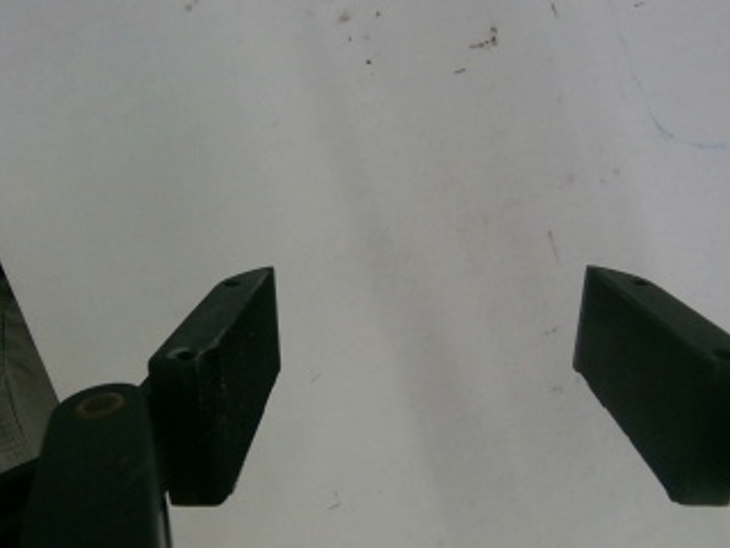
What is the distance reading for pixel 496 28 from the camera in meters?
0.219

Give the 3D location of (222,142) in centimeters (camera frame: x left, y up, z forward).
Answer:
(6.3, 5.8, 22.2)

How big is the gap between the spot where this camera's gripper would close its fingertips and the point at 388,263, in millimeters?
112

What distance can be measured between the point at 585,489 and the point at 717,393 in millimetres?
190

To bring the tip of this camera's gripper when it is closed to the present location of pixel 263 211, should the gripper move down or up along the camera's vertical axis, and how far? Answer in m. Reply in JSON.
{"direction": "up", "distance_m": 0.034}

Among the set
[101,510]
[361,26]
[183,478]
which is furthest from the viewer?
[361,26]

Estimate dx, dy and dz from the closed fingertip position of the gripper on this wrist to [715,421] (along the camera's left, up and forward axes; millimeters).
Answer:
(-36, -14, -45)

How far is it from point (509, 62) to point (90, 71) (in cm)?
18.6

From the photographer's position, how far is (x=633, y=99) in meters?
0.219

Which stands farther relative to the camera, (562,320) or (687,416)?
(562,320)

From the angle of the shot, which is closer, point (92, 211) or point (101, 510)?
point (101, 510)

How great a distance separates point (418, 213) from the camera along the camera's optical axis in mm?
222

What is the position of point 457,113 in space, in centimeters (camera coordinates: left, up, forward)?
(-4.2, 7.2, 22.0)

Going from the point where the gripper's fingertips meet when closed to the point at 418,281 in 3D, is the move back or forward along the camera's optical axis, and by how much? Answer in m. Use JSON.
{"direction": "forward", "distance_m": 0.112}

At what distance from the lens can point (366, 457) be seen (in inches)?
8.95

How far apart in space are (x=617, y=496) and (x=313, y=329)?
162 mm

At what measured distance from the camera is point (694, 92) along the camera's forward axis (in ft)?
0.719

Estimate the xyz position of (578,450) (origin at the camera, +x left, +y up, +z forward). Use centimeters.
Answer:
(-9.9, -8.2, 22.6)

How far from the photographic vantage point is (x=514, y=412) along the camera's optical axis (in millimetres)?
226

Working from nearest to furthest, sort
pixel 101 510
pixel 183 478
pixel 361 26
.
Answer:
pixel 101 510 → pixel 183 478 → pixel 361 26

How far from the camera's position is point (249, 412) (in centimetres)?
8.5

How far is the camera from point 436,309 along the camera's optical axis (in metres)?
0.224

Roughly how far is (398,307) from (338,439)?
0.066m

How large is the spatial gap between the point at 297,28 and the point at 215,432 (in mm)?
198

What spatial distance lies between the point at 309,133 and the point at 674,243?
17.4 centimetres

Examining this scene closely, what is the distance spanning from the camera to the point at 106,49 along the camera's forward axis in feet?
0.723
